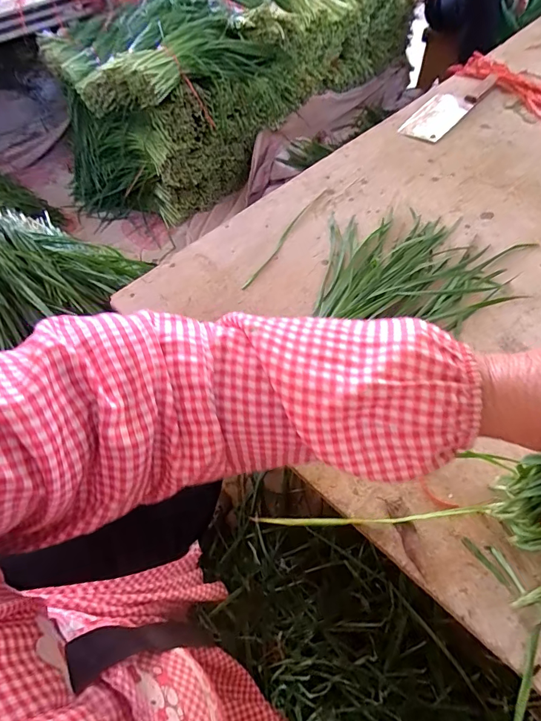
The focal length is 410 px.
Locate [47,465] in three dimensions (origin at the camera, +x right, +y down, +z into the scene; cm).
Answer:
(-9.6, 4.5, 17.8)

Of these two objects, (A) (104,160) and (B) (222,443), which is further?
(A) (104,160)

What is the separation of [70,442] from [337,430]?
12.5cm

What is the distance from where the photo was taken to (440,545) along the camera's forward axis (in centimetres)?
39.6

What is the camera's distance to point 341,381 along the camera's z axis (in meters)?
0.20

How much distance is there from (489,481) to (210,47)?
3.871 ft

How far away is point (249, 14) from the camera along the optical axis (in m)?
1.09

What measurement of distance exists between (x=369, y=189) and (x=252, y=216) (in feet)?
0.70

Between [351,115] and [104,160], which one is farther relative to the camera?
[351,115]

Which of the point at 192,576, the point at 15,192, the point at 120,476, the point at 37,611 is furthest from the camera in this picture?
the point at 15,192

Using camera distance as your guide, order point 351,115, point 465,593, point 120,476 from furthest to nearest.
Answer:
point 351,115
point 465,593
point 120,476

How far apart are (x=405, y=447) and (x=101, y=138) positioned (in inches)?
56.11

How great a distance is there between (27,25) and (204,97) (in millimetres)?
763

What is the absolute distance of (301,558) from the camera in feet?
2.29

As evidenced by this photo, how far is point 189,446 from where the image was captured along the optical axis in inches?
8.75

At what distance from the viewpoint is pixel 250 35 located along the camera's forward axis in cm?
110.6

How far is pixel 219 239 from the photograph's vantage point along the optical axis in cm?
67.5

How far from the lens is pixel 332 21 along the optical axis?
1.21 metres

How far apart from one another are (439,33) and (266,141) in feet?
2.39

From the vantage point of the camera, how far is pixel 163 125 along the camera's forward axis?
1.12 metres

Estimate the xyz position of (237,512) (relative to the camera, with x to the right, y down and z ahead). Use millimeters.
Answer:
(-62, 288, 783)

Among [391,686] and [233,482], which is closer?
[391,686]

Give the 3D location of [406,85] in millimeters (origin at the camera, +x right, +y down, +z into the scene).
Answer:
(535, -1083, 1629)
